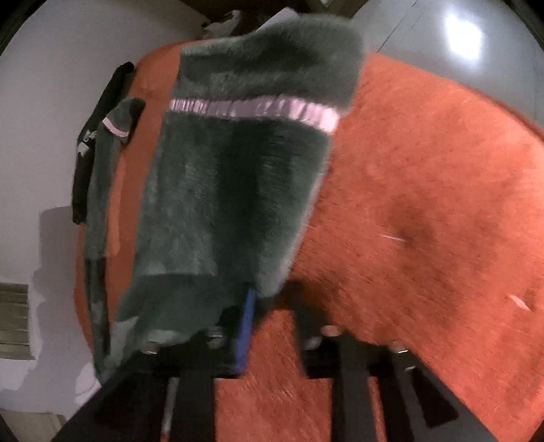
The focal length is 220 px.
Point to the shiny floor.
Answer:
(450, 36)

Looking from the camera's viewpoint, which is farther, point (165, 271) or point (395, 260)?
point (165, 271)

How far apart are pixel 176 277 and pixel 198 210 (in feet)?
0.223

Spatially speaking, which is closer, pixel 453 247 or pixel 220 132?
pixel 453 247

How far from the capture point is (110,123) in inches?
12.08

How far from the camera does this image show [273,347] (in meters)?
0.138

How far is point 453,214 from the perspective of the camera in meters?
0.095

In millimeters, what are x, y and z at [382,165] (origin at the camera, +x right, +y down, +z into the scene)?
(69, -35, 121)

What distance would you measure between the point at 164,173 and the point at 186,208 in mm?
54

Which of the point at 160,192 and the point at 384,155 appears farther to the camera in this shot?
the point at 160,192

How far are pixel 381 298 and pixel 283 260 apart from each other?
0.212 ft

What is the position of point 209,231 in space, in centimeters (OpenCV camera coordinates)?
(-4.8, 0.8, 16.5)

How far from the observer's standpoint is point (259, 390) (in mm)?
136

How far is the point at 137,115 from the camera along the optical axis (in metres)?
0.334

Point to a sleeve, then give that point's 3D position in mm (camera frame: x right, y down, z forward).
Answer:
(104, 177), at (-336, -93, 337)

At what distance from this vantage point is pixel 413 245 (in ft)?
0.349

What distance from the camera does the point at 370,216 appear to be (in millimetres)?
122

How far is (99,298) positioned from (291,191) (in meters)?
0.457

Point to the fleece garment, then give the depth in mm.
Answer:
(238,191), 150 mm

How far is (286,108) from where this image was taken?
0.124 metres
